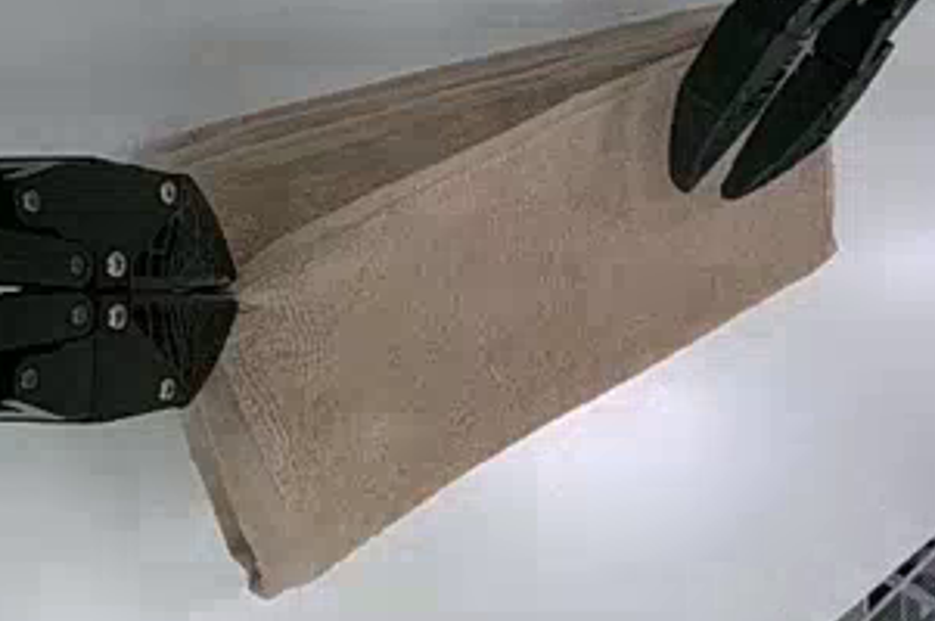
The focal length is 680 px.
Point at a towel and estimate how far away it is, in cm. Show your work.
Pixel: (492, 290)
Opposite edges: (366, 87), (567, 412)
Apparent span = √((567 - 366)² + (412 - 87)²) = 382 px
True span ≈ 19.0 cm
Depth = focal length · true span / apparent span = 680 · 19.0 / 382 = 33.8 cm
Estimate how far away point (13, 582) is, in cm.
25.9
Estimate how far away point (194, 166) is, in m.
0.251
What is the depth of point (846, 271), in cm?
48.2
